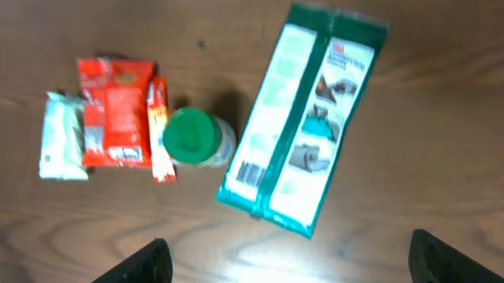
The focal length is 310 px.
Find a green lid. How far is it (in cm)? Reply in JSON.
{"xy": [193, 130], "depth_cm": 35.1}
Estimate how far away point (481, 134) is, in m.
0.372
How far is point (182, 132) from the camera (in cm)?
35.3
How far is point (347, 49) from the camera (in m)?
0.407
